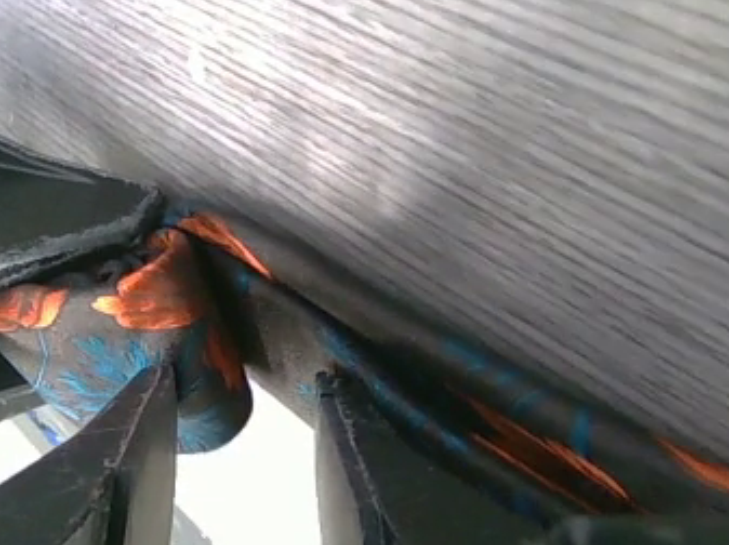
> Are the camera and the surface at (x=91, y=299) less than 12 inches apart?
yes
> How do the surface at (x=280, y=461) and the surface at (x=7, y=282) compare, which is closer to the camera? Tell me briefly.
Going with the surface at (x=7, y=282).
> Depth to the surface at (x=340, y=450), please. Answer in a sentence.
It's roughly 4.2 inches from the lens.
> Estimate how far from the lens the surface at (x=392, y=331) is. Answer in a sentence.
That's 5.3 inches.
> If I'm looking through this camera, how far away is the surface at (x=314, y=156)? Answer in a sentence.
It's about 5.0 inches away.
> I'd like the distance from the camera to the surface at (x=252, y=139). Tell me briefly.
Somewhere near 5.4 inches.
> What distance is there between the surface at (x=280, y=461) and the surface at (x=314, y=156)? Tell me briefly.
Approximately 3.7 inches.
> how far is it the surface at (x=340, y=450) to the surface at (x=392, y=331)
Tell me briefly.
1.3 inches
